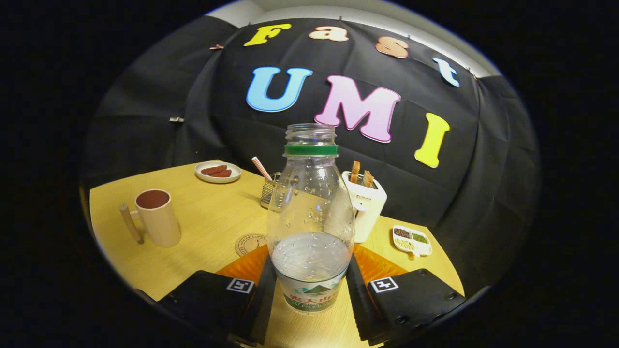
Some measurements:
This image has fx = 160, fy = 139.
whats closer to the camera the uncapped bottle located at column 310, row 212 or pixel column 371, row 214 Should be the uncapped bottle located at column 310, row 212.
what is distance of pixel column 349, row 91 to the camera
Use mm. Around 589mm.
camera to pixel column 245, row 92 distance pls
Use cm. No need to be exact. It's roughly 66cm from the lens.
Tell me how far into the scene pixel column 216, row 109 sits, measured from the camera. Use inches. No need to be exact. Estimated at 28in.
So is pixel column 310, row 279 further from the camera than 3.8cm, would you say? Yes
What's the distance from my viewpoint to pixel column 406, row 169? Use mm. Approximately 634mm.
